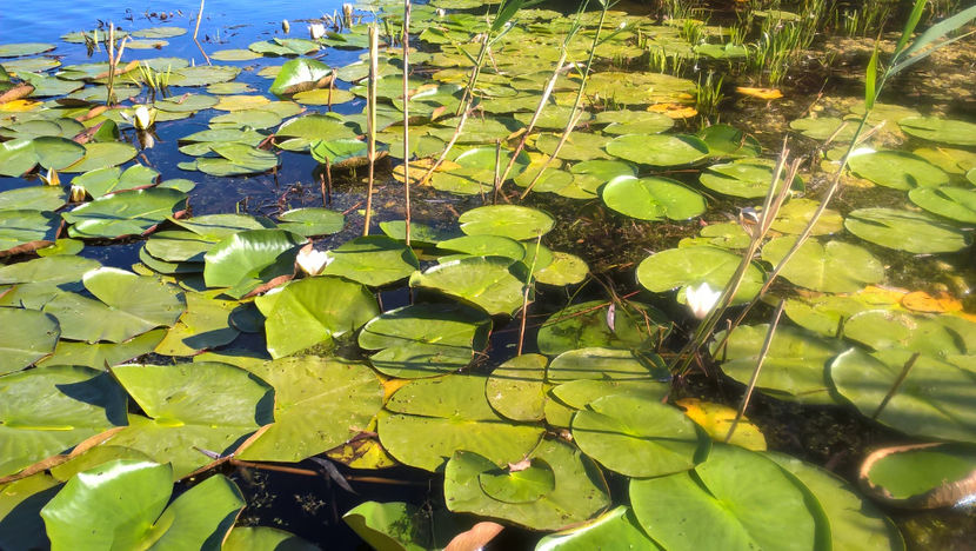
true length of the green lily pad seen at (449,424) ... 20 cm.
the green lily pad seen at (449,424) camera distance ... 85 cm.
